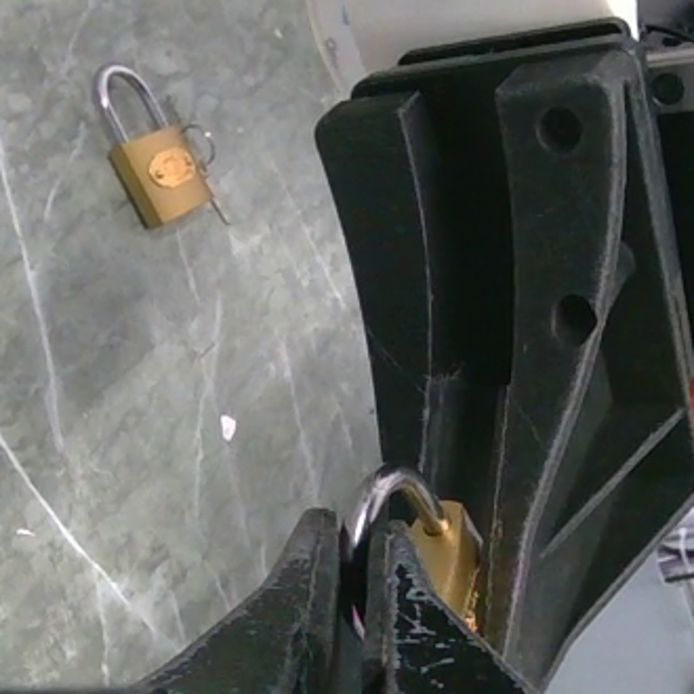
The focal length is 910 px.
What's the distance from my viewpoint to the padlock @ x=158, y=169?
Depth: 33.3 cm.
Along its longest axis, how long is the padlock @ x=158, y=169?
It measures roughly 6.2 cm.
